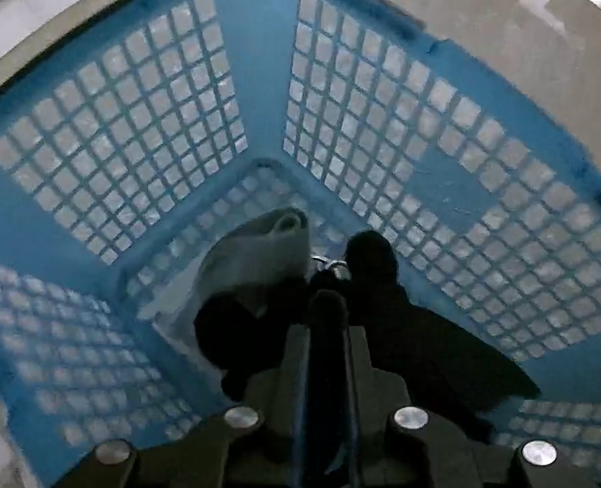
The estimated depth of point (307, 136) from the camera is 21.2 cm.
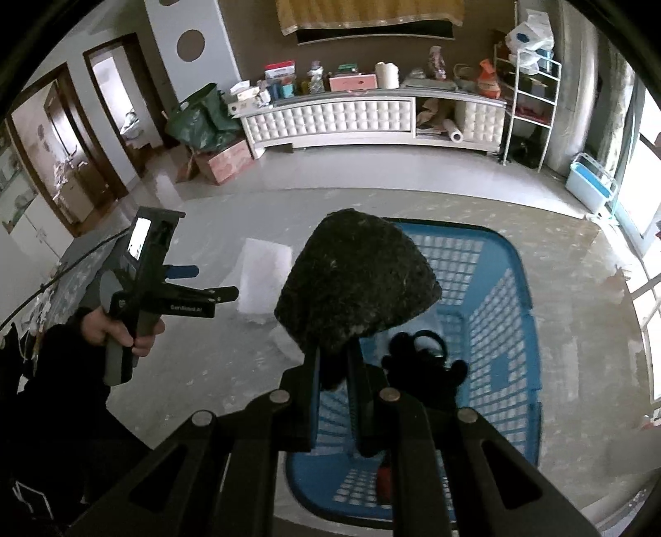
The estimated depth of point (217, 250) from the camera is 44.7 cm.
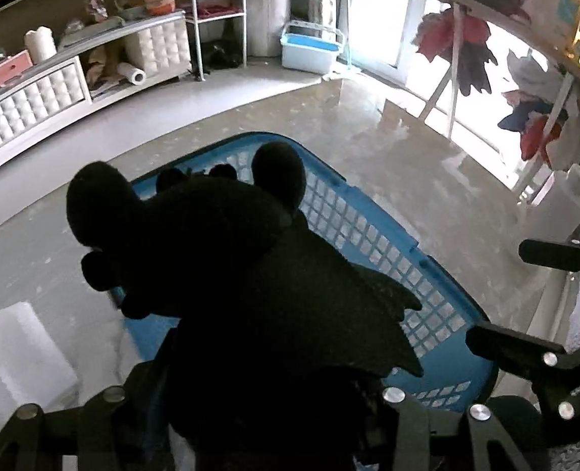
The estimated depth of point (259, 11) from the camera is 144.5 cm.
